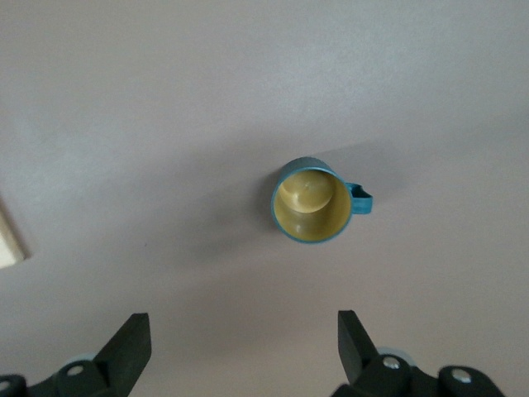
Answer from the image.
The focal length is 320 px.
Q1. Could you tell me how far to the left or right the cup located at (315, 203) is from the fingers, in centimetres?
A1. Right: 7.7 centimetres

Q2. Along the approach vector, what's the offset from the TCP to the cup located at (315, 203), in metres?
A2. About 0.258 metres

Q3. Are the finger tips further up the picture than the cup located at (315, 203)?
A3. No

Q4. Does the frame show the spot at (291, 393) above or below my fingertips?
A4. Below

